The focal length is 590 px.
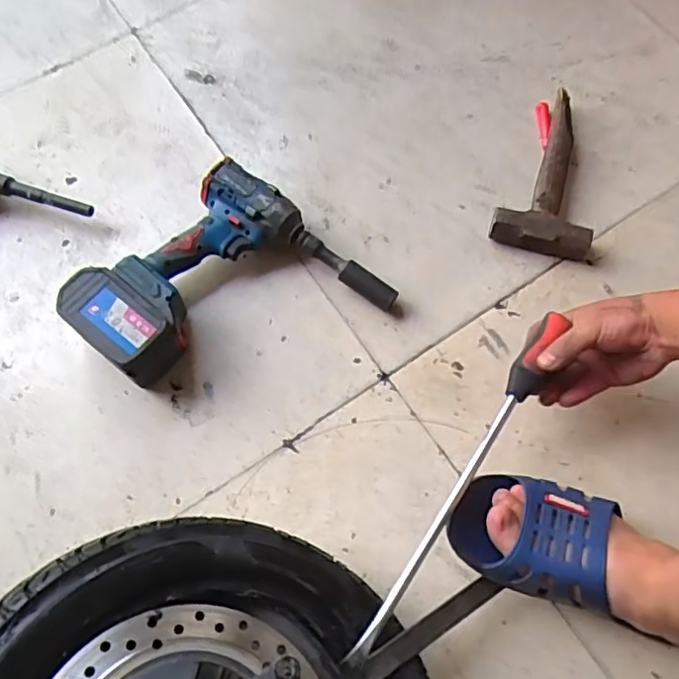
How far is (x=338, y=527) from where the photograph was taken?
58.4cm

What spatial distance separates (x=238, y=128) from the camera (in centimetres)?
75.0

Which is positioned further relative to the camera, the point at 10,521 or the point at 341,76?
the point at 341,76

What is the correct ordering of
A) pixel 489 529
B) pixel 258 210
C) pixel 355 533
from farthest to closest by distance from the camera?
pixel 258 210, pixel 355 533, pixel 489 529

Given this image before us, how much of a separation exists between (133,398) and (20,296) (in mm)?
178

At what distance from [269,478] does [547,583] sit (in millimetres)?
272

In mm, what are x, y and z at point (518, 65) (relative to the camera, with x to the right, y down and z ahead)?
(237, -364, 790)

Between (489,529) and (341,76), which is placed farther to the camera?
(341,76)

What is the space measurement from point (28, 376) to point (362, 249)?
38.9 centimetres

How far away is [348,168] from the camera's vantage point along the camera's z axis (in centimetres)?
73.3

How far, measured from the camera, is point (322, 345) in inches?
25.78

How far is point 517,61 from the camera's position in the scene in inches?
31.17

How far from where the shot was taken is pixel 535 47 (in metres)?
0.798

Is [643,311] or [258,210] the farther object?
[258,210]

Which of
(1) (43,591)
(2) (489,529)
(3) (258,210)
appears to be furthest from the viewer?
(3) (258,210)

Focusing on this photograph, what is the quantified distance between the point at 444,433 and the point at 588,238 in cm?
27.5

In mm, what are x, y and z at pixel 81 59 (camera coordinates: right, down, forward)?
(-339, -368, 783)

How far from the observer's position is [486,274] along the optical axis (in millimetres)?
677

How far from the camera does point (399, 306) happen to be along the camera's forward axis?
657 millimetres

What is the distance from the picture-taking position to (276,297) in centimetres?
67.0

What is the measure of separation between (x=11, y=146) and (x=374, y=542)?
63.5 cm

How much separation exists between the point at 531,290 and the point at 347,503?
311 millimetres

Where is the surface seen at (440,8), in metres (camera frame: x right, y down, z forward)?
(0.138, -0.450, 0.808)
